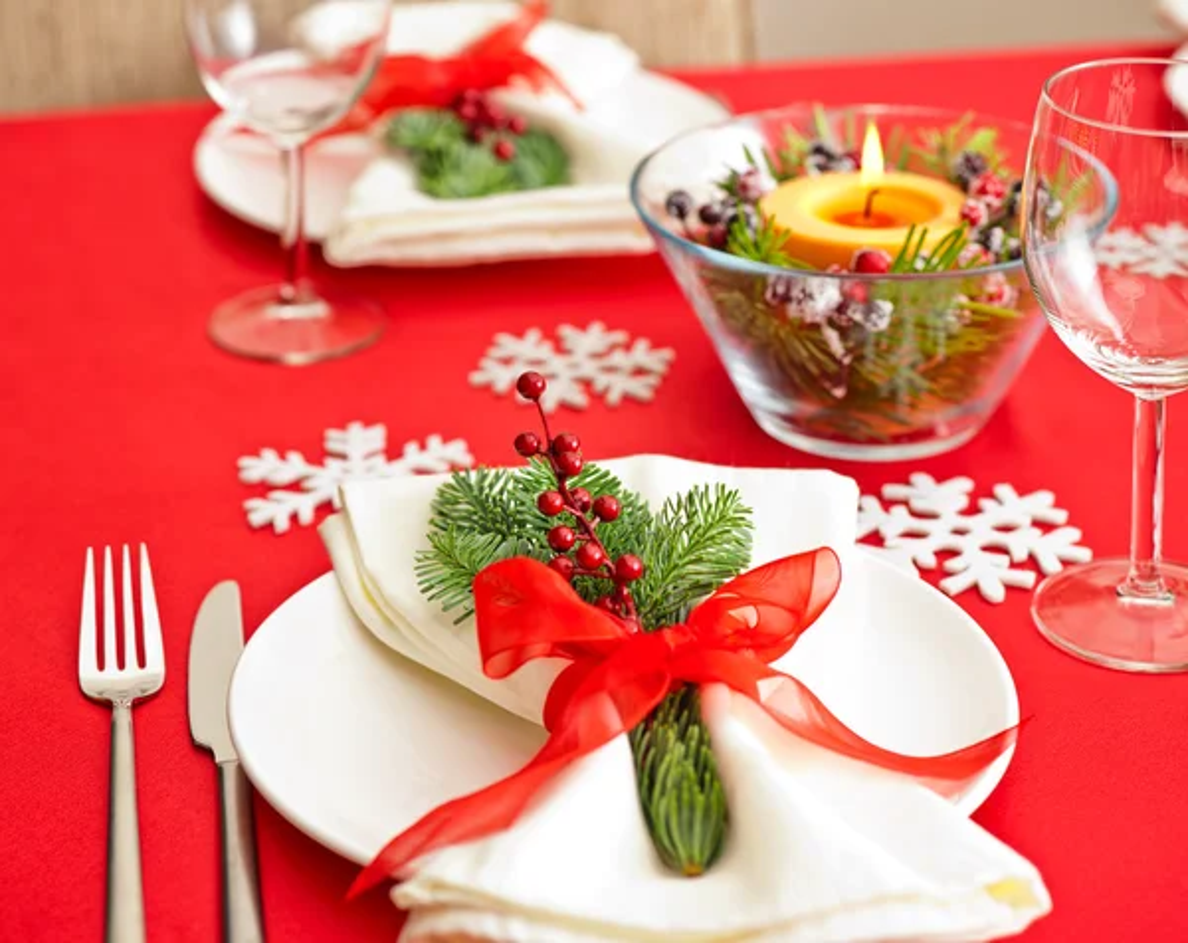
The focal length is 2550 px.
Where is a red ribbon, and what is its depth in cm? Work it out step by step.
Pixel: (648, 674)
Opposite edges: (351, 888), (1016, 728)
Apparent size = √((1016 − 351)² + (888 − 728)²) = 684 px
Physical size ≈ 22.0 cm
Distance = focal length × physical size ÷ apparent size = 2550 × 22.0 ÷ 684 = 82.0 cm
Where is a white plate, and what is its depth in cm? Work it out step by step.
Pixel: (460, 743)
Opposite edges: (234, 737), (1000, 666)
Apparent size = √((1000 − 234)² + (737 − 666)²) = 769 px
Physical size ≈ 25.9 cm
Distance = focal length × physical size ÷ apparent size = 2550 × 25.9 ÷ 769 = 85.9 cm
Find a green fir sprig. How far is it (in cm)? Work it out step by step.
Pixel: (662, 599)
Opposite edges: (519, 468), (725, 837)
Apparent size = √((725 − 519)² + (837 − 468)²) = 423 px
Physical size ≈ 14.5 cm
Distance = focal length × physical size ÷ apparent size = 2550 × 14.5 ÷ 423 = 87.4 cm
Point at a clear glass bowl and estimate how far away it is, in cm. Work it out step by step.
Pixel: (806, 327)
Opposite edges: (660, 149), (989, 415)
Apparent size = √((989 − 660)² + (415 − 149)²) = 423 px
Physical size ≈ 17.2 cm
Distance = focal length × physical size ÷ apparent size = 2550 × 17.2 ÷ 423 = 103.7 cm
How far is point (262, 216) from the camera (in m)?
1.289
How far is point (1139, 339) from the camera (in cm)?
89.1
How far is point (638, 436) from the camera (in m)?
1.092
